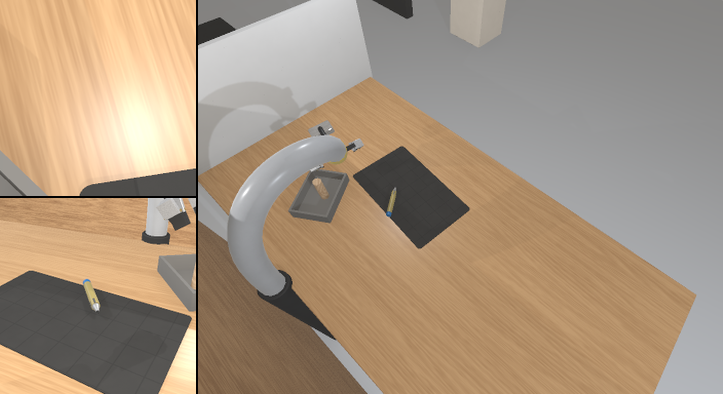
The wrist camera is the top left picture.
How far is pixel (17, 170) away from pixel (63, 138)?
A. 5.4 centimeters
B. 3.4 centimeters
A
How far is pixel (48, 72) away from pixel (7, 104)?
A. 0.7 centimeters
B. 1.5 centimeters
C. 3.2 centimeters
C
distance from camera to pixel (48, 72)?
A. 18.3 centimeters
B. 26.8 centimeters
B
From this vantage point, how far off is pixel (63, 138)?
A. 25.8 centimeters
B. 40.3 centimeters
A
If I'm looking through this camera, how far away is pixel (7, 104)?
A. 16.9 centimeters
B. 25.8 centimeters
B
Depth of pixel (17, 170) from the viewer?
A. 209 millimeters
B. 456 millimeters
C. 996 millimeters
A
